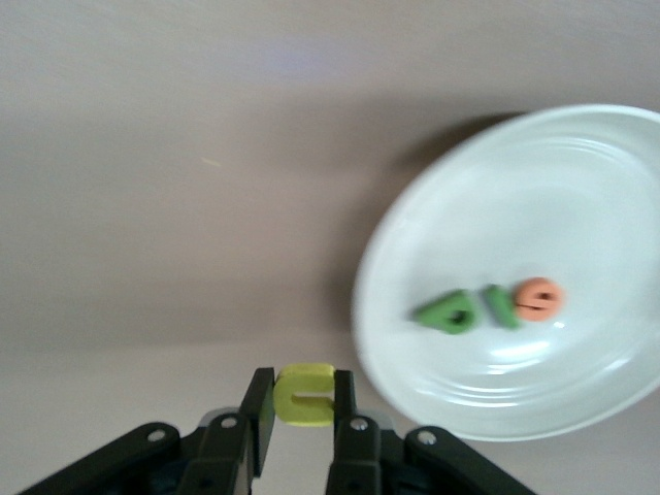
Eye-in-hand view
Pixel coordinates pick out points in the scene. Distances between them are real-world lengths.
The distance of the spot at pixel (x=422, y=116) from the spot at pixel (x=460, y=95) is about 0.02 metres.
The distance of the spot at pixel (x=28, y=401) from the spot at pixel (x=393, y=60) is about 0.29 metres.
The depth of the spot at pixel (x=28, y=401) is 0.25 metres.
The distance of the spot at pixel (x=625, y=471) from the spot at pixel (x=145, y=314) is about 0.35 metres.
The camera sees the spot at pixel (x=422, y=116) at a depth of 0.19 metres.
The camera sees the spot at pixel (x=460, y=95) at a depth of 0.19 metres.
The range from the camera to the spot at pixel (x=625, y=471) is 0.29 metres.
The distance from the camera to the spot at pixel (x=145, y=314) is 0.22 metres.
